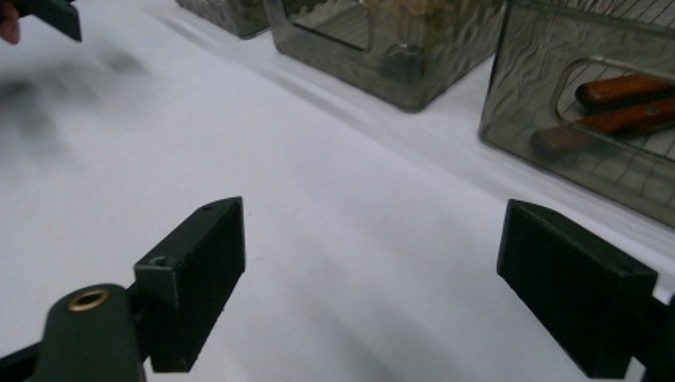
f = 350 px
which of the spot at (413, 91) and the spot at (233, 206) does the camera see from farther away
the spot at (413, 91)
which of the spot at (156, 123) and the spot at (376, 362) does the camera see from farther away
the spot at (156, 123)
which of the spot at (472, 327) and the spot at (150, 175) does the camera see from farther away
the spot at (150, 175)
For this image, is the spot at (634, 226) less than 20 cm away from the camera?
yep
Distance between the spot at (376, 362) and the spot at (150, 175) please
about 16.8 cm
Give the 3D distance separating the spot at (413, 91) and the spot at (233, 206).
about 15.2 cm
